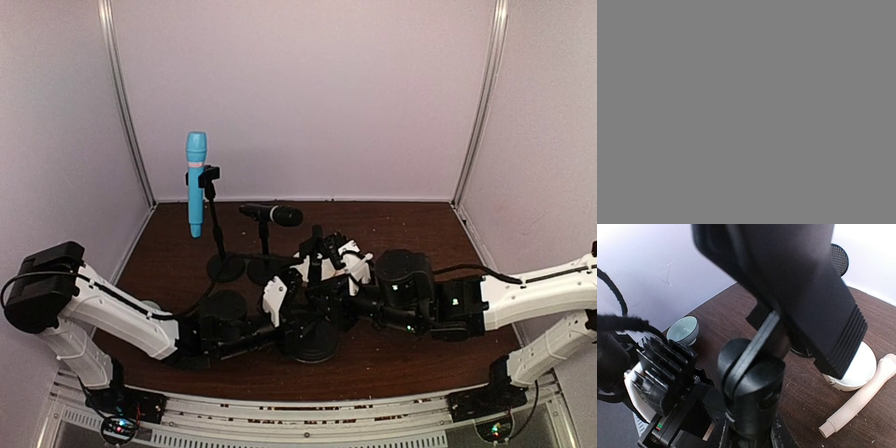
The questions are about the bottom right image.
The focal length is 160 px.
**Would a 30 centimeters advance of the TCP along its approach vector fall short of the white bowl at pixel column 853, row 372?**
no

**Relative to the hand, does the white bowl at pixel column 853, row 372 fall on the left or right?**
right

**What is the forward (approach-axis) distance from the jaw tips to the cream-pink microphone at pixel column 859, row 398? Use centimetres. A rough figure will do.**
10

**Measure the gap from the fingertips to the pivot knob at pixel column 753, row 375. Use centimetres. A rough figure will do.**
6

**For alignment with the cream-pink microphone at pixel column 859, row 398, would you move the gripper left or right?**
right

